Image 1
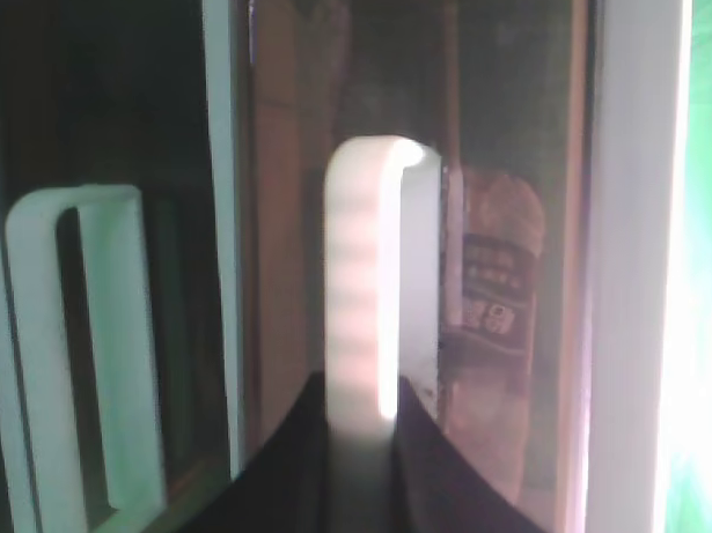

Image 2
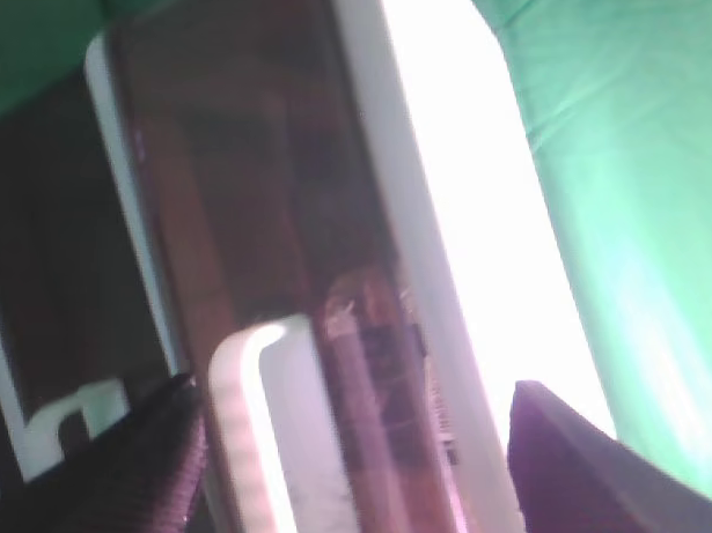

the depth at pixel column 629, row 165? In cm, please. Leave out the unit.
33.5
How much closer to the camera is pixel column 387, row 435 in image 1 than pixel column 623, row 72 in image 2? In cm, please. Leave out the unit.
23.8
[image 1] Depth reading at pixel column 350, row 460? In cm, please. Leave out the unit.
9.6
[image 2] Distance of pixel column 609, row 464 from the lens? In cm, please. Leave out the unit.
8.5
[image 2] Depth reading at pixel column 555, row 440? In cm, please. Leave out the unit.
9.6
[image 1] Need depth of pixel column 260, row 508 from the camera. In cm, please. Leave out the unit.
7.2
